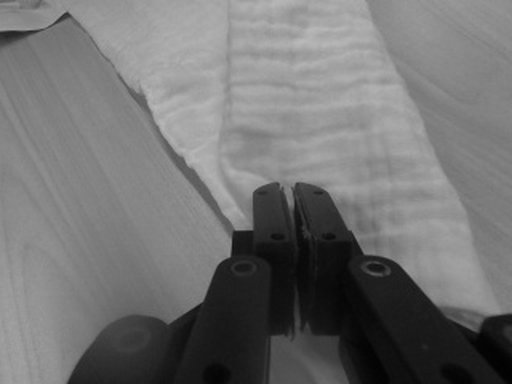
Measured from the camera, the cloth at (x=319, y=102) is 11.8 centimetres away.
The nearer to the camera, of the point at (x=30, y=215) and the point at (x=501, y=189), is the point at (x=501, y=189).
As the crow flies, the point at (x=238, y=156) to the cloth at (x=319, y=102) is 3.3 centimetres.
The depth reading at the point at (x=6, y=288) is 12.4 centimetres.
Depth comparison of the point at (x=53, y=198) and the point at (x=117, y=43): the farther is the point at (x=117, y=43).
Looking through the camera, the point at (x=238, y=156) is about 11.5 centimetres away.
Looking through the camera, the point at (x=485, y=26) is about 14.0 centimetres away.
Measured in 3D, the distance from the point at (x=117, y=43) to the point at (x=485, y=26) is 16.7 centimetres.
